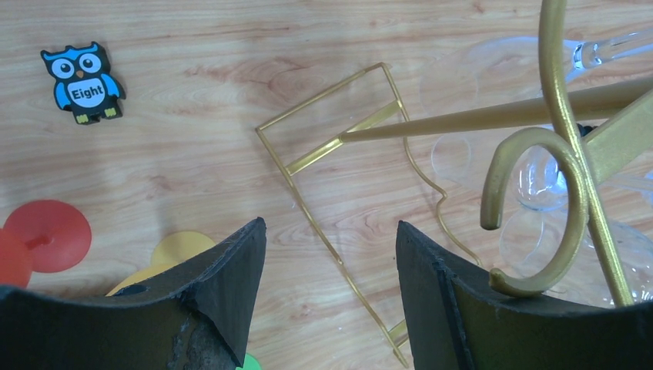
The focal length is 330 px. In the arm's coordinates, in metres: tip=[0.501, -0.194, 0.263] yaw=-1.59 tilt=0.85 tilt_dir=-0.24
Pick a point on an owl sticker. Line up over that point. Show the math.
Owl sticker: at (89, 92)
Going straight down, the gripper lands at: (277, 187)
Offset right in the picture ≈ -0.179 m
Offset up in the picture ≈ 0.094 m
Picture right, in the arm's axes = (cos(yaw), sin(yaw)) = (cos(-1.59), sin(-1.59)) = (-0.019, -1.000)
Picture up, in the arm's axes = (-sin(yaw), cos(yaw)) = (1.000, -0.019)
Move = offset right × picture right + offset up × picture up = -0.179 × (-0.019, -1.000) + 0.094 × (1.000, -0.019) = (0.097, 0.177) m
New position = tip + move = (0.501, -0.194) + (0.097, 0.177) = (0.598, -0.017) m
Length of the move = √(0.097² + 0.177²) = 0.202 m
Lined up already (within 0.02 m)? 0.202 ≥ 0.02, so no
